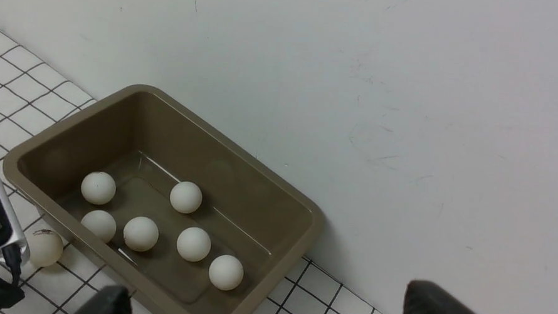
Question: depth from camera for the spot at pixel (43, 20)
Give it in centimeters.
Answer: 78.4 centimeters

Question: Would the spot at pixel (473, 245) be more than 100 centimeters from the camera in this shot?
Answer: no

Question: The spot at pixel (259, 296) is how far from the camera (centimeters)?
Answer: 56.3 centimeters

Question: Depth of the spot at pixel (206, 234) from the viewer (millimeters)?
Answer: 668 millimeters

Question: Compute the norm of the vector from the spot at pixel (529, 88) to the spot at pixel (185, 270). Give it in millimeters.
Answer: 406 millimeters

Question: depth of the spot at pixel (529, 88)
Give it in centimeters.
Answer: 48.2 centimeters

